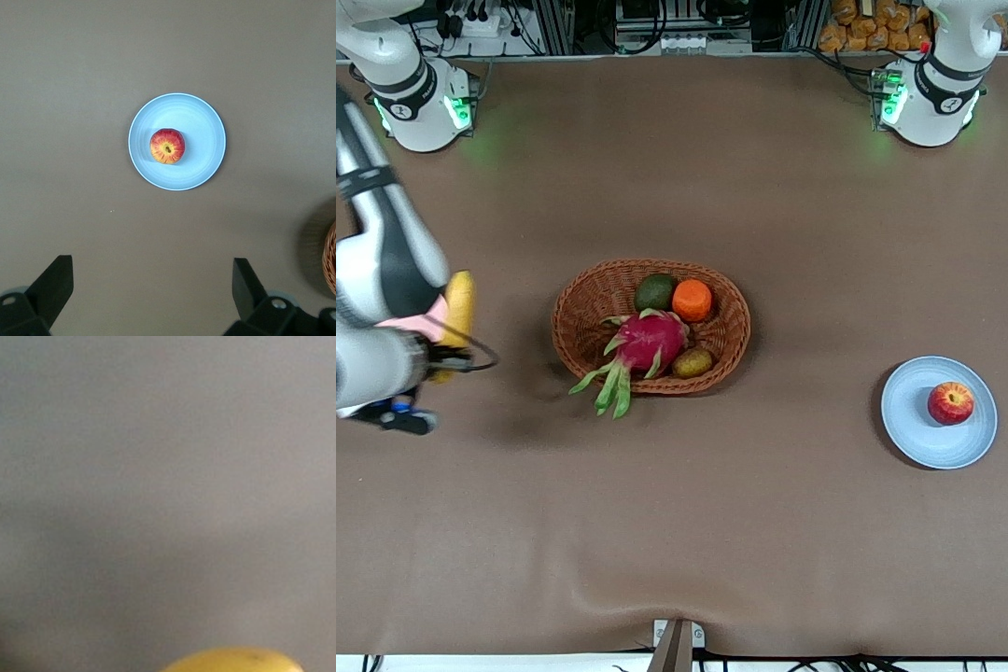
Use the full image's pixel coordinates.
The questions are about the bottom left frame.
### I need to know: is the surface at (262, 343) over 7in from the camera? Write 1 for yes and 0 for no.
1

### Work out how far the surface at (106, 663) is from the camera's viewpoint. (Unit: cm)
Close to 31.6cm.

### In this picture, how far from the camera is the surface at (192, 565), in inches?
Looks like 11.4in.

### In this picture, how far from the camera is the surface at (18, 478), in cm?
Somewhere near 28.3cm.

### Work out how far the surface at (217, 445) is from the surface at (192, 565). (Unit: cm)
Estimated: 5.8cm.

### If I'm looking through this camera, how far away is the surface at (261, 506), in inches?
The depth is 10.7in.

